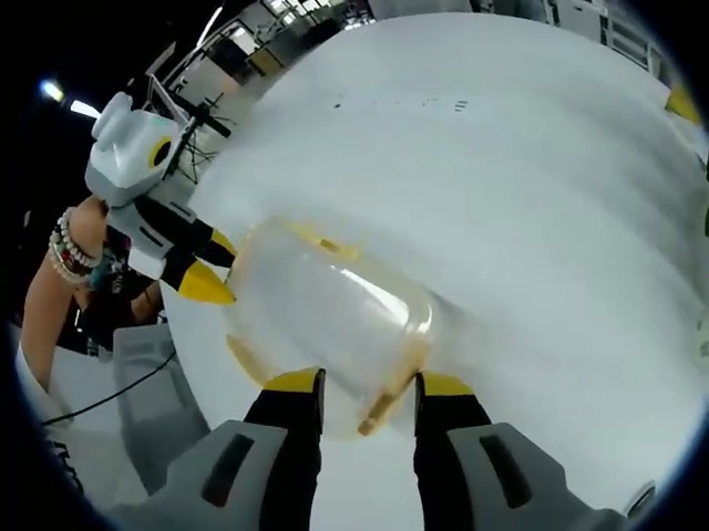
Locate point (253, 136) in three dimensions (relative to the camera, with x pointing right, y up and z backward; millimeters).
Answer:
(-272, 328, -465)

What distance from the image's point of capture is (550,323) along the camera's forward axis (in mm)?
132

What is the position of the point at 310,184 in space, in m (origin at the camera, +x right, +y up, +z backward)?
(-0.070, 0.112, -0.290)

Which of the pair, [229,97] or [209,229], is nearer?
[209,229]

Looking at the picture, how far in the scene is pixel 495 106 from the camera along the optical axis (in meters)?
0.198

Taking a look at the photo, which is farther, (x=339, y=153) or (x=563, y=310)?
(x=339, y=153)

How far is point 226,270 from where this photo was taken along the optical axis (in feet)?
1.080

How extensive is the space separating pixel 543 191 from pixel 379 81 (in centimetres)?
32.6

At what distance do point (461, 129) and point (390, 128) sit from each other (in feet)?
0.297

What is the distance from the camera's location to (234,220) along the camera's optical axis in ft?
1.189

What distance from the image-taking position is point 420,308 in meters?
0.175

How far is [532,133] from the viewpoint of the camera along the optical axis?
17.1 cm

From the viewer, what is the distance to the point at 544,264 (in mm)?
145

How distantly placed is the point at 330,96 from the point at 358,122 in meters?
0.148

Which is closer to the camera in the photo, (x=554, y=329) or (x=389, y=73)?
(x=554, y=329)

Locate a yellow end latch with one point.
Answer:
[382,405]

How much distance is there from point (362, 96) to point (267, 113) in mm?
335

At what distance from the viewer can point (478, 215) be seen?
181 millimetres
